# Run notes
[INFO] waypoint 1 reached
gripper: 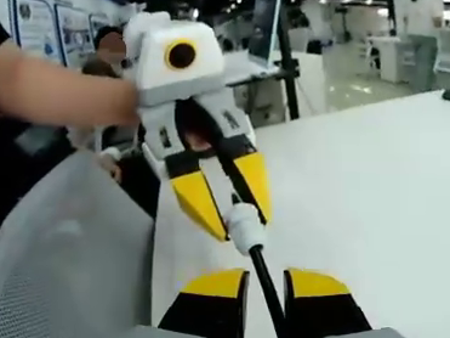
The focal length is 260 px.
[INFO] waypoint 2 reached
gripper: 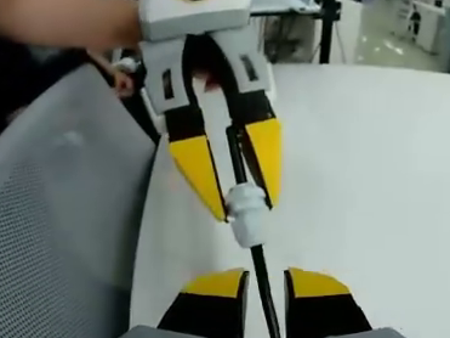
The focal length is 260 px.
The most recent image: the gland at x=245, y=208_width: 2 cm
